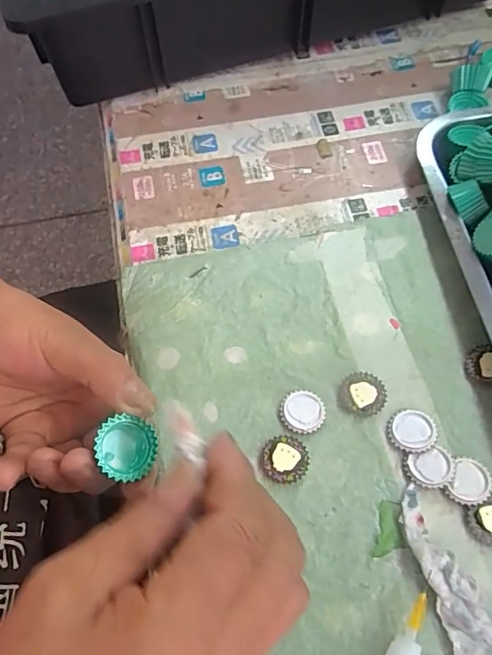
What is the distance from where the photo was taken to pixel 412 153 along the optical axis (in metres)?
0.396

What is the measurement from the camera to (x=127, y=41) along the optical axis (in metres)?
0.372

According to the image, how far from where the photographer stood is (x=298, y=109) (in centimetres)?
42.5

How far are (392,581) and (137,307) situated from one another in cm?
23.2

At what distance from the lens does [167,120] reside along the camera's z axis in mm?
415

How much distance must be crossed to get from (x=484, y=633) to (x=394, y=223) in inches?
10.47

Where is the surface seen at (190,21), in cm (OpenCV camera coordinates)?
(-4.2, -22.8, 37.0)

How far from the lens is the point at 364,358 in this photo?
318mm

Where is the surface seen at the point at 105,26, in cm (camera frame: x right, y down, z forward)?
(-10.2, -21.6, 35.4)

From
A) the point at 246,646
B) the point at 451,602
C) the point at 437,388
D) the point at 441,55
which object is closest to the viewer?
the point at 246,646

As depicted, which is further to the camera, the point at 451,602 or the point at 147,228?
the point at 147,228

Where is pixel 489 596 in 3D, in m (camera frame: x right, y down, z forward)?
(0.133, 0.147, 0.258)

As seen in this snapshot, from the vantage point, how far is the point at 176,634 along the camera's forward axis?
0.136 meters

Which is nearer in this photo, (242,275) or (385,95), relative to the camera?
(242,275)

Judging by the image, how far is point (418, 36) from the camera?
46.5cm

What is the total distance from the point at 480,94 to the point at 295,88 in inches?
5.88

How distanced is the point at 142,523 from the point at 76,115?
1656 millimetres

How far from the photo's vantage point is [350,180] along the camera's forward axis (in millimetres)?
388

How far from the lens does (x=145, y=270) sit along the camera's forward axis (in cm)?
34.7

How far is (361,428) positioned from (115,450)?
15.0 centimetres

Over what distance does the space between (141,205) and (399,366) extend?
226 millimetres

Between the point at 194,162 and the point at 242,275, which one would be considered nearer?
the point at 242,275

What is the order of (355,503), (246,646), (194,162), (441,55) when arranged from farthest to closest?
(441,55), (194,162), (355,503), (246,646)
